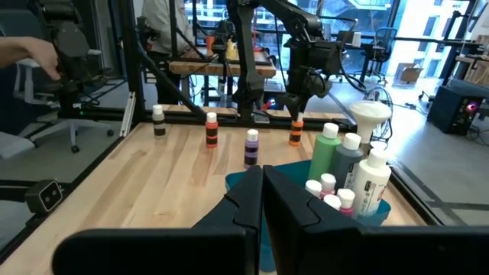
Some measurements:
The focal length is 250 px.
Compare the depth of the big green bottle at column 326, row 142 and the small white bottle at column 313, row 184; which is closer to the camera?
small white bottle
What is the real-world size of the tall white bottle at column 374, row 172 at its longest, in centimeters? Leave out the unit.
11.6
